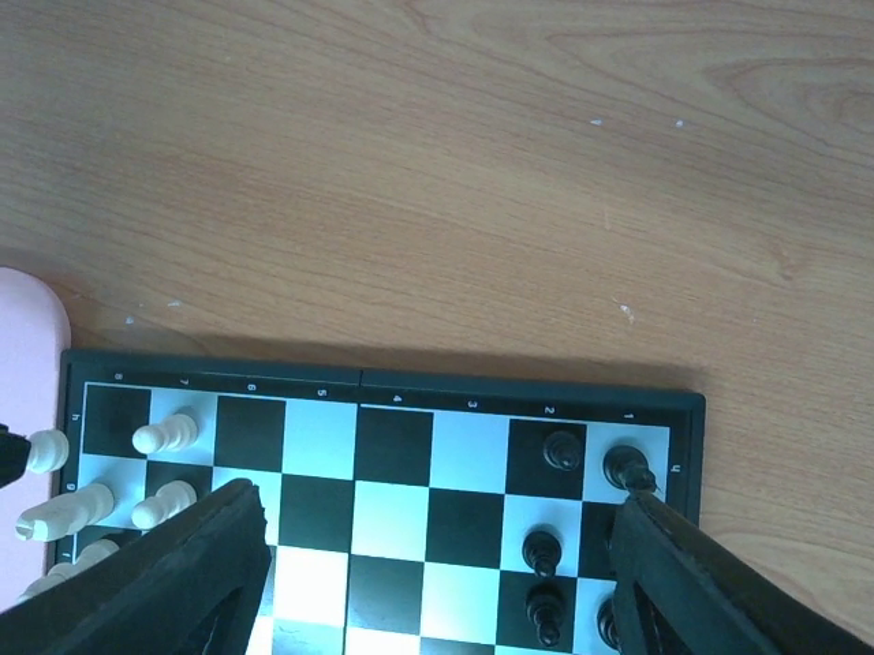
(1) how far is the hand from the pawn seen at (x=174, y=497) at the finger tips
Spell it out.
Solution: One hundred seventy-six millimetres
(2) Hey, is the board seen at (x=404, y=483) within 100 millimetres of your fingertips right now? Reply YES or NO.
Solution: NO
